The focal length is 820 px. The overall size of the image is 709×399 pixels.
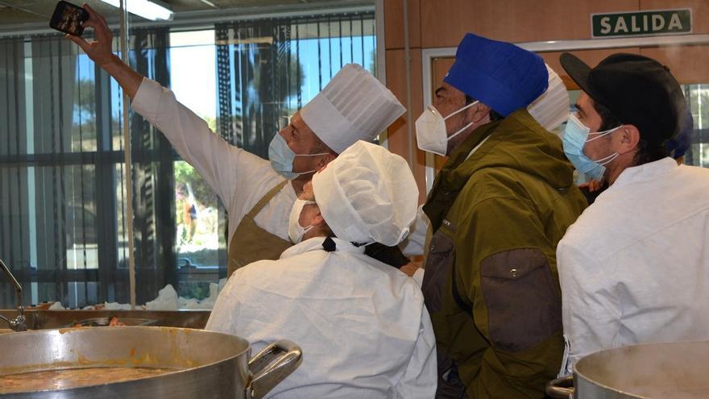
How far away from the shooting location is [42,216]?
12.0 ft

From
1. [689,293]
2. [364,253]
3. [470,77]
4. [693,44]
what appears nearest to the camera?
[689,293]

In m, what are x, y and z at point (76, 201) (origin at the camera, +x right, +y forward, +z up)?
(-1.23, 3.63, -0.01)

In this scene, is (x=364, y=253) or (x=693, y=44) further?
(x=693, y=44)

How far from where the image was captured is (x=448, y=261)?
193 cm

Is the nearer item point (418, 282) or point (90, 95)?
point (418, 282)

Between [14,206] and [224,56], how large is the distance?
1.17 meters

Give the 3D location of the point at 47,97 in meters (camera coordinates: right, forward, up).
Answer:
(-1.36, 3.62, 0.45)

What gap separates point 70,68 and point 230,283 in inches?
88.5

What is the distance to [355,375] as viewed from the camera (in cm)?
164

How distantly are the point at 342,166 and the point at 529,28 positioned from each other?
2063mm

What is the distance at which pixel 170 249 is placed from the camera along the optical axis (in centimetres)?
361

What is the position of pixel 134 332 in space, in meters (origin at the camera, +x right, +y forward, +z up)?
(-0.35, 1.29, -0.21)

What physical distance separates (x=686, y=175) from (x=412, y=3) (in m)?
2.23

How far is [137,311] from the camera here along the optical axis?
299 centimetres

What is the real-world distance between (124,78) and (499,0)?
1.78 metres

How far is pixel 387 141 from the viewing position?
3.63m

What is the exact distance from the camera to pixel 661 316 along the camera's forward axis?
152 cm

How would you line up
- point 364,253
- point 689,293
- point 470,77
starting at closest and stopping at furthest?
point 689,293 → point 364,253 → point 470,77

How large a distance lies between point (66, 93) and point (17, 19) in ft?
1.27

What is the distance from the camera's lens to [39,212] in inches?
145

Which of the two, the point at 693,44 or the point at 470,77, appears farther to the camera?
the point at 693,44

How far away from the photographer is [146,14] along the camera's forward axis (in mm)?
3561
